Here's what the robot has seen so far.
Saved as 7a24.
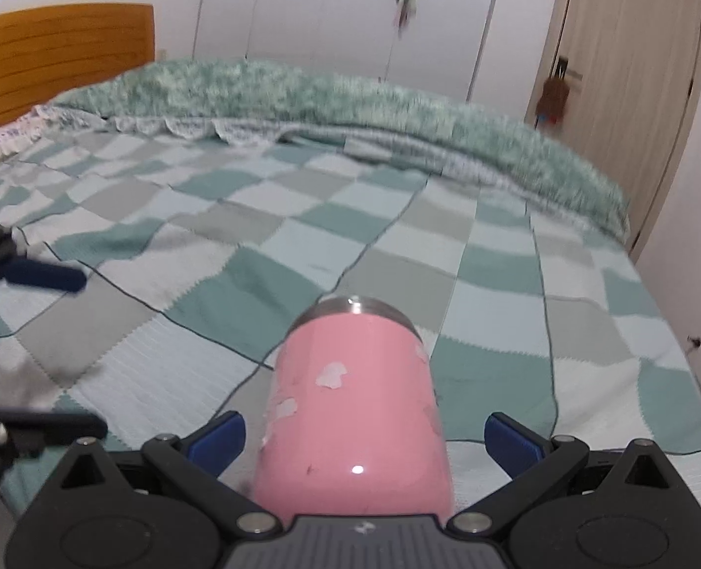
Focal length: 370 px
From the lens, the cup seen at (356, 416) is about 12.0 centimeters away.
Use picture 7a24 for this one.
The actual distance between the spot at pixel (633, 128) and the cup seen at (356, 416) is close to 211.3 centimeters.
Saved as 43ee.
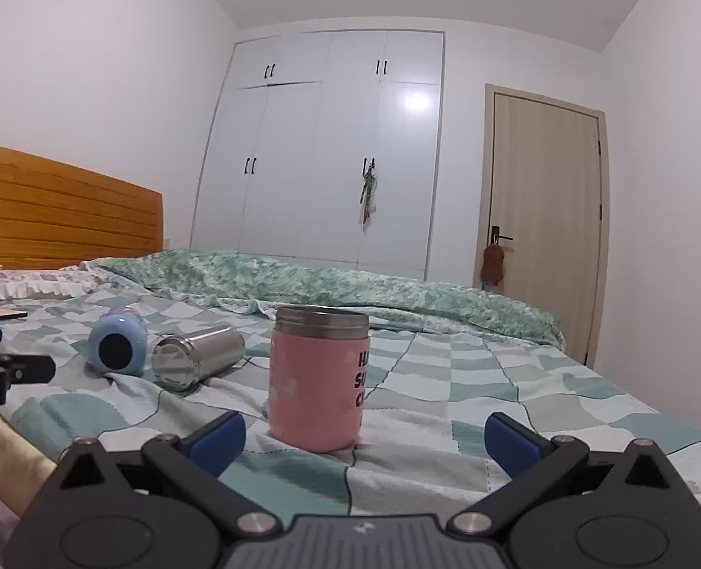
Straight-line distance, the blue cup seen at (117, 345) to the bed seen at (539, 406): 52.8 centimeters.
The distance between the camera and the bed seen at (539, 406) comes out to 40.2 centimeters.
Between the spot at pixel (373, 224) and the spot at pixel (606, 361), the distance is 174.9 centimeters.
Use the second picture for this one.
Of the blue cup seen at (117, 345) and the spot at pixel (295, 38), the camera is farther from the spot at pixel (295, 38).
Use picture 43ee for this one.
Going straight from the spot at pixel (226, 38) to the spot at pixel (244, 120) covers 85.5 centimeters.
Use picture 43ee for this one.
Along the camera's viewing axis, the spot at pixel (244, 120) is 254.2 centimeters out.
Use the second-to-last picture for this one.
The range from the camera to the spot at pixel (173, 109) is 84.0 centimeters.
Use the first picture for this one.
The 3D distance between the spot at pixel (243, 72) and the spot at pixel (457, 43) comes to 117.5 centimeters.
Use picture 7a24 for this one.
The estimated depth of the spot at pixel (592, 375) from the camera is 24.6 centimeters.
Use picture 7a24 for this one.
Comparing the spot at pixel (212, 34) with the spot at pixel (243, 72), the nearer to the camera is the spot at pixel (243, 72).
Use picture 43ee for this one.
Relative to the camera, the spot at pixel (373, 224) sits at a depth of 233.2 centimeters.
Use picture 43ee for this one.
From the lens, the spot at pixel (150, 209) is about 201.8 centimeters away.
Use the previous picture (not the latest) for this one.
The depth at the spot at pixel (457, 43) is 150.9 centimeters.
